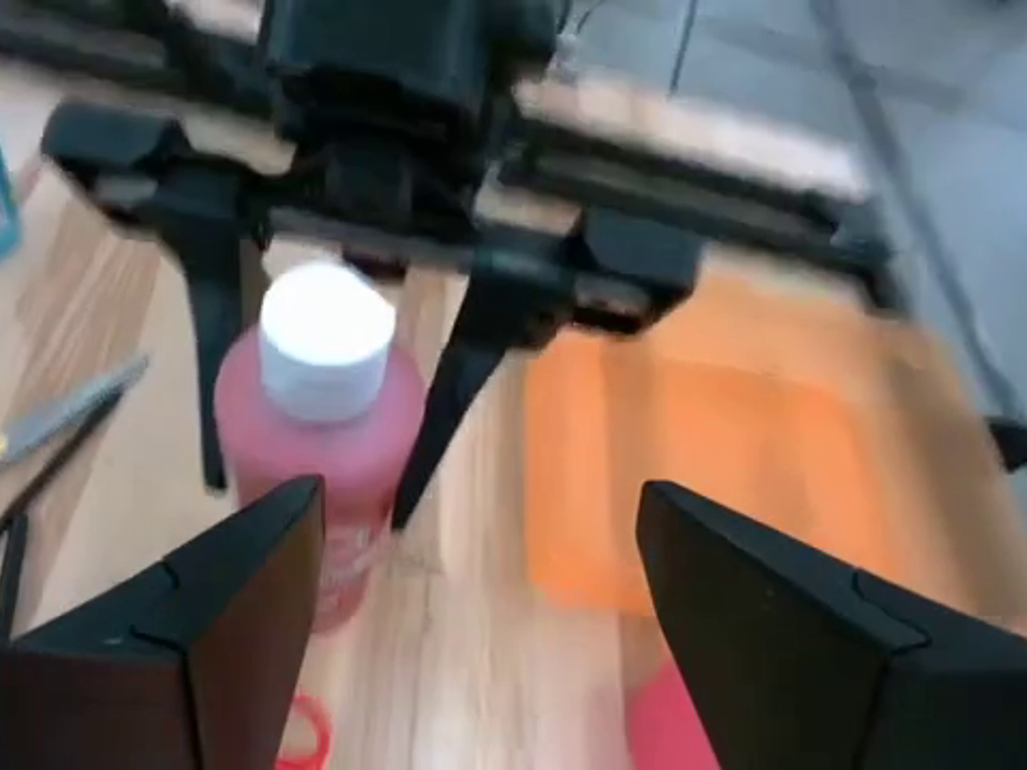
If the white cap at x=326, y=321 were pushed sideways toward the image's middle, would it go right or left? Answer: right
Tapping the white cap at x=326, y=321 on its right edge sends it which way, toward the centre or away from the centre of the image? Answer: away from the centre
